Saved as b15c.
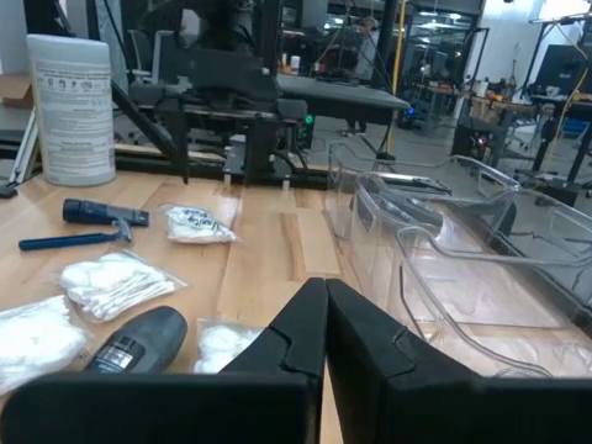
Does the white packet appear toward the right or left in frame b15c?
Left
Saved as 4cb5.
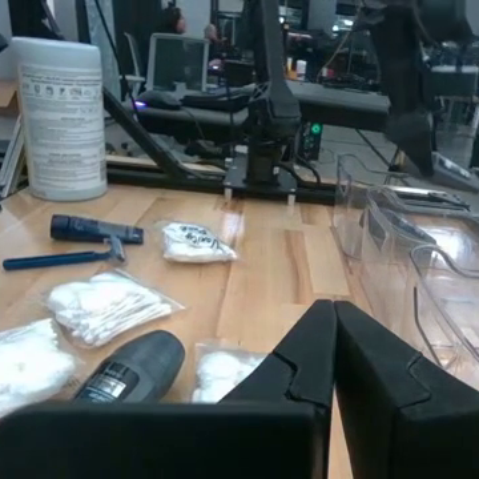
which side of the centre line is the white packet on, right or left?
Left
